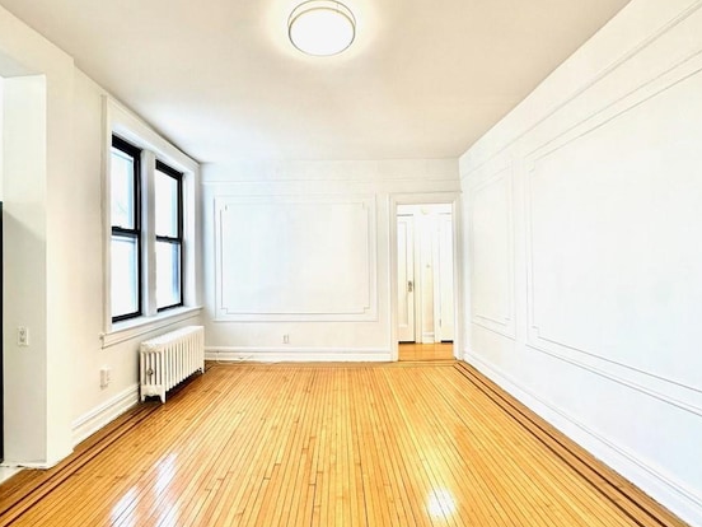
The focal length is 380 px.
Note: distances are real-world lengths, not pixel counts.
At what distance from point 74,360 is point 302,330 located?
280 centimetres

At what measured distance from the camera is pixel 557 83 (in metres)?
2.82

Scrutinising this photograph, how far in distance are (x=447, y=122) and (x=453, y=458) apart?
293 centimetres

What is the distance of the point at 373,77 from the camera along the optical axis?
279cm

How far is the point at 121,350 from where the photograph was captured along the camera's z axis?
10.5 feet

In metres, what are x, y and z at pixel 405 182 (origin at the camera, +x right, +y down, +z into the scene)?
(0.70, -1.06, 5.06)

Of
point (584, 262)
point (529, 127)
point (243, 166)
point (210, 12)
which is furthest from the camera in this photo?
point (243, 166)

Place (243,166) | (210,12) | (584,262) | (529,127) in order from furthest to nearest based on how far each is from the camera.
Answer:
1. (243,166)
2. (529,127)
3. (584,262)
4. (210,12)

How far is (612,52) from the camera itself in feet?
7.48

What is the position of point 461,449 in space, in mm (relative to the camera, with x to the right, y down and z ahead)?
(724, 1239, 2582)

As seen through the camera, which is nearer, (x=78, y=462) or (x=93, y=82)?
(x=78, y=462)

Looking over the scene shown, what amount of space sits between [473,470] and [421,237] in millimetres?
4455

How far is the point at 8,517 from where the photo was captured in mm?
1790

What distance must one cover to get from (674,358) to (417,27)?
7.20ft

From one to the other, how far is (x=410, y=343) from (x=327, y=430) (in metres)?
3.73

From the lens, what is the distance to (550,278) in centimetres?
304

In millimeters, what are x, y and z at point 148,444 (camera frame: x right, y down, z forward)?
(-1420, 1265, 2597)

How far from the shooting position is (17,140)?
7.29ft

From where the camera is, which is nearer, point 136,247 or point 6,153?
point 6,153

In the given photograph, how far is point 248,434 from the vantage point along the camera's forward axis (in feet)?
9.13

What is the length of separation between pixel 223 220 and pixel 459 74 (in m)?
3.43

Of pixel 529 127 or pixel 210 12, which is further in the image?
pixel 529 127

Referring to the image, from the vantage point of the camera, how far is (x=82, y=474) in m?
2.19
